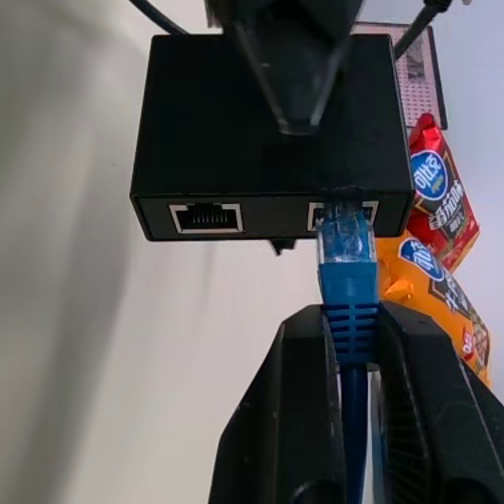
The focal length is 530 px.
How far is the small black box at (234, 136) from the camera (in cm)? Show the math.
Physical size ≈ 5.6 cm
Edge pixels: (139, 138), (404, 133)
Size in pixels = √((404 - 139)² + (138 - 133)²) = 265 px
Distance = focal length × physical size / size in pixels = 530 × 5.6 / 265 = 11.2 cm
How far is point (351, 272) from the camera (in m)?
0.096
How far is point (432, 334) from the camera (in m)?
0.082
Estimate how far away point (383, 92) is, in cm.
11.6
